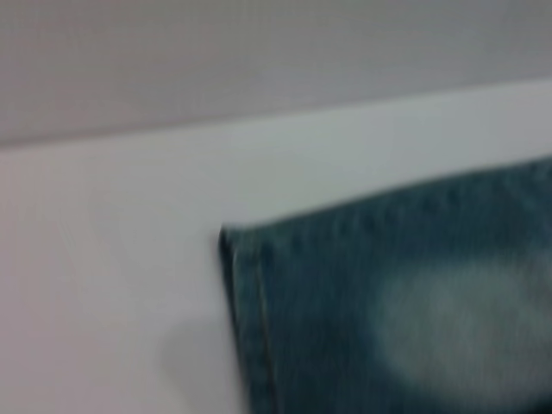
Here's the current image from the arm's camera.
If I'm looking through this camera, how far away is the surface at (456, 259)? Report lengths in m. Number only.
0.350
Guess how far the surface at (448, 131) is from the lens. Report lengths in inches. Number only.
16.9
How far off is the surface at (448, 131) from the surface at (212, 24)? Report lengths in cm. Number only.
21.0
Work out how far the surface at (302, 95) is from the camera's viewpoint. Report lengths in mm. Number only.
415
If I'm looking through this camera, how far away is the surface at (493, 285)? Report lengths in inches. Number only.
13.4
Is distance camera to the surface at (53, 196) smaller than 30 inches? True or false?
True
